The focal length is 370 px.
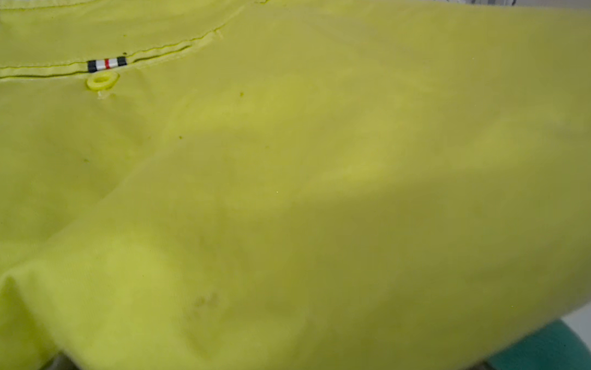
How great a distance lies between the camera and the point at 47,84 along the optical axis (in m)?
0.18

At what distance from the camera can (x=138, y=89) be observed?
18.0 centimetres

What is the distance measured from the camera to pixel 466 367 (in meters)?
0.10

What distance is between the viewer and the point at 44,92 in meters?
0.17

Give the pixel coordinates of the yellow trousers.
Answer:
(243, 173)

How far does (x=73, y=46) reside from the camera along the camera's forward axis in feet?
0.66

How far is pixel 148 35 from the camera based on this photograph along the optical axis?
209mm

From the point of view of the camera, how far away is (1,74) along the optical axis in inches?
7.27
